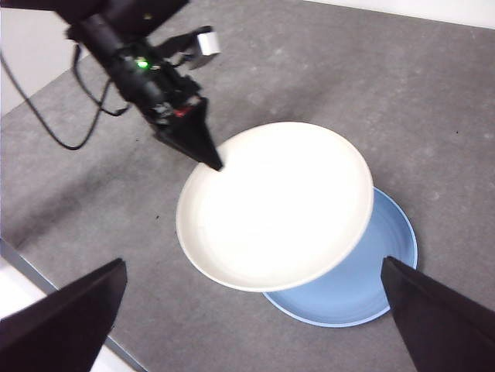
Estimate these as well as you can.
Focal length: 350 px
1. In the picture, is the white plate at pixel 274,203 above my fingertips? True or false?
true
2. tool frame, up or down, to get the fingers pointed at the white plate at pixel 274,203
down
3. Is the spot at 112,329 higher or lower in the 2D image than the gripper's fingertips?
lower
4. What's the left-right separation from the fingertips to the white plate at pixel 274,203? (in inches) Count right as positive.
+0.9
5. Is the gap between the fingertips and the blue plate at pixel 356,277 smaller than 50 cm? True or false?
true
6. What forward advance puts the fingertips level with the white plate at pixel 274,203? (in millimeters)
227
